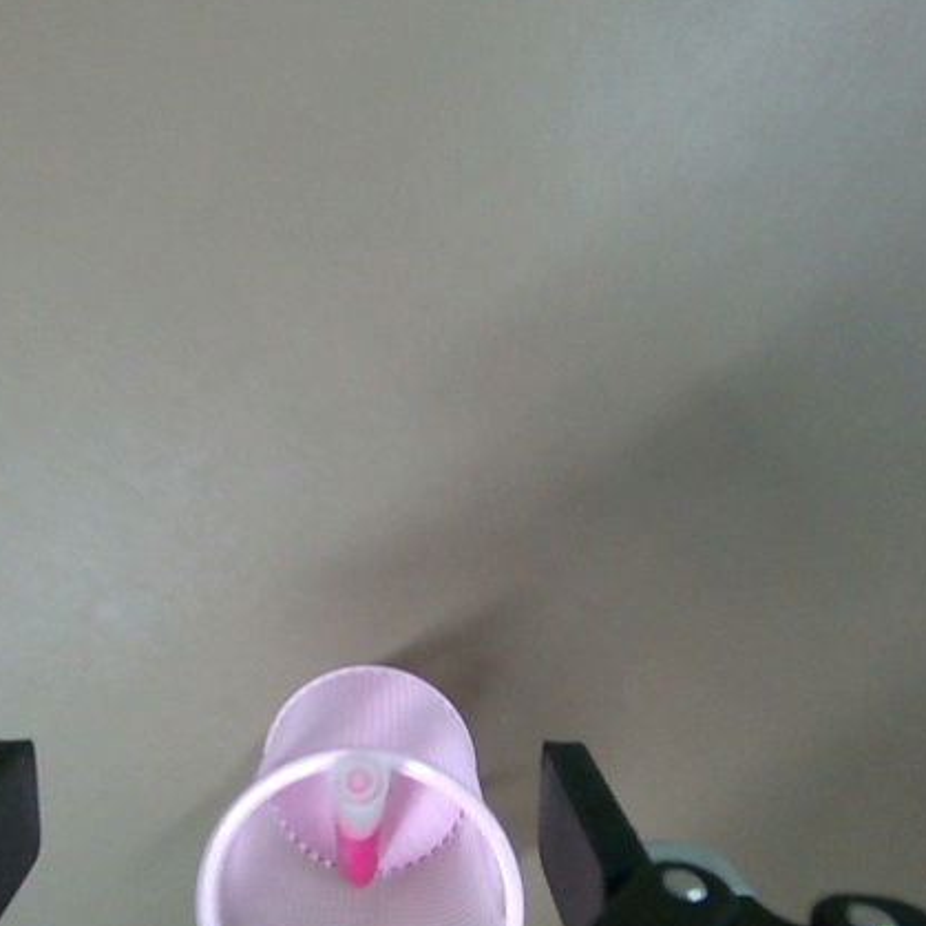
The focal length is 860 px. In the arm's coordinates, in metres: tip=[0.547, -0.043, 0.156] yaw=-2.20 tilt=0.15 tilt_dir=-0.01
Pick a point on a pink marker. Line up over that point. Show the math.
Pink marker: pixel (361, 774)
Going straight down, the gripper lands at: (358, 649)
Error right in the image ≈ 0.007 m
Error up in the image ≈ -0.023 m
Image right, in the arm's axes = (cos(yaw), sin(yaw)) = (cos(-2.20), sin(-2.20)) = (-0.589, -0.808)
Image up, in the arm's axes = (-sin(yaw), cos(yaw)) = (0.808, -0.589)
Move = error right · image right + error up · image up = 0.007 · (-0.589, -0.808) + (-0.023) · (0.808, -0.589) = (-0.023, 0.008) m
Goal = tip + move = (0.547, -0.043) + (-0.023, 0.008) = (0.524, -0.035) m
Distance to move = √((-0.023)² + 0.008²) = 0.024 m
Lined up before moving (within 0.02 m)? 0.024 ≥ 0.02, so no
